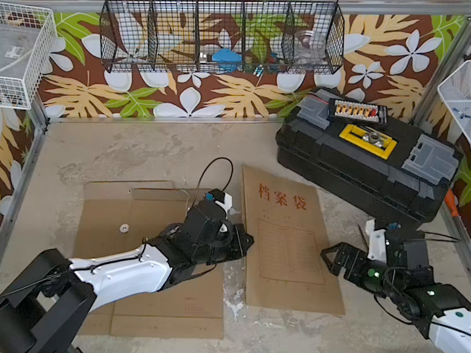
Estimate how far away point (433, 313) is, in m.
0.57
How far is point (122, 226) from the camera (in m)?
0.99
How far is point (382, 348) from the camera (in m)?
0.82
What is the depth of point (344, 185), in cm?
95.3
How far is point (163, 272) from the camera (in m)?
0.61
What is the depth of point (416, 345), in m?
0.83
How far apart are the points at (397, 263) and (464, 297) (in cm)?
10.5
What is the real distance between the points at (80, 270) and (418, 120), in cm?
114.2
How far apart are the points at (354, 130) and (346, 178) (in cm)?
12.3
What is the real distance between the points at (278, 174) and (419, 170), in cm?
35.4
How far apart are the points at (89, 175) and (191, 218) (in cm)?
52.2
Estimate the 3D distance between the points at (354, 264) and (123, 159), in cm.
68.5
